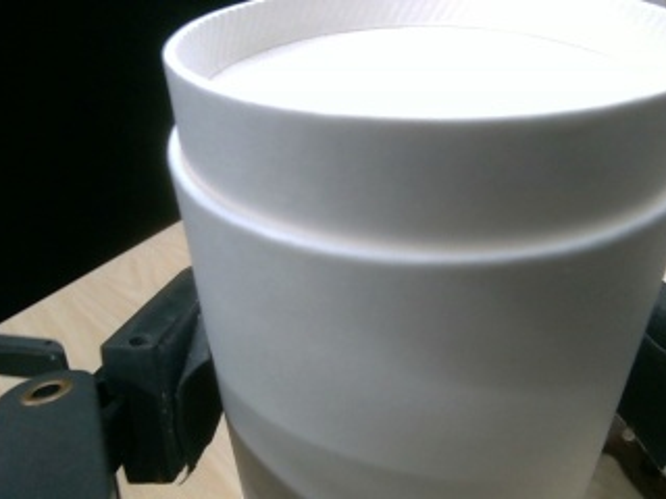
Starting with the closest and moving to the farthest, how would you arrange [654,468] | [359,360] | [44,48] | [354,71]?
[359,360], [354,71], [654,468], [44,48]

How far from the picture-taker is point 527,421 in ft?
0.18

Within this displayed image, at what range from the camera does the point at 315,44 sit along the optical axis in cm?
8.1

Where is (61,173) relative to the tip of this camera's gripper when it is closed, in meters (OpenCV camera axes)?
(-0.479, -0.136, 0.691)

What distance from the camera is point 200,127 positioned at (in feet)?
0.15

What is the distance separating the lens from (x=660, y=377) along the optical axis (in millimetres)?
69

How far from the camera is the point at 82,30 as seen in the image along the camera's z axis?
743 millimetres

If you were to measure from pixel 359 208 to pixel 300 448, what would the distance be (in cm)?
3.7

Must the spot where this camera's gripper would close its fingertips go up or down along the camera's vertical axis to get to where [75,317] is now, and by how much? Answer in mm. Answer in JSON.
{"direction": "down", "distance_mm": 58}

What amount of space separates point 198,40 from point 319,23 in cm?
2.4

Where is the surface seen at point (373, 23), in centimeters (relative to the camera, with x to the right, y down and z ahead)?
(0.8, -4.2, 8.3)

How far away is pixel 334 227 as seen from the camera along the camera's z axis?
0.140ft

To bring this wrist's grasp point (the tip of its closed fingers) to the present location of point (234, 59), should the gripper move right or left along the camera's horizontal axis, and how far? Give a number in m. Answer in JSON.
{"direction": "left", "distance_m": 0.033}

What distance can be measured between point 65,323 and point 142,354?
443 millimetres

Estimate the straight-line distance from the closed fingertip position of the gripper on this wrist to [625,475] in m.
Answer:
0.21

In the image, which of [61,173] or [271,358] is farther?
[61,173]

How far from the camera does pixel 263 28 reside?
0.08m

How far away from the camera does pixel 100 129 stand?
81.5cm

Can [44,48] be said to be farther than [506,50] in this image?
Yes

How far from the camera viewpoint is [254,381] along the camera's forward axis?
2.33 inches

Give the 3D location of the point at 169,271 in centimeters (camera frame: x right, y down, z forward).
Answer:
(-16.6, 2.2, 47.5)

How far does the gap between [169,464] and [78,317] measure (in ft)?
1.43

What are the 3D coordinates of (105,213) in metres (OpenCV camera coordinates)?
(-0.417, -0.067, 0.861)

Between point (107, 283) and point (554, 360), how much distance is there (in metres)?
0.50

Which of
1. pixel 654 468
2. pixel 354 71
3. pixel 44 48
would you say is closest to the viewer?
pixel 354 71

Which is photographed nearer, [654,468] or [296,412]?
[296,412]

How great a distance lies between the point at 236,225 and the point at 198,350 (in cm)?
3.5
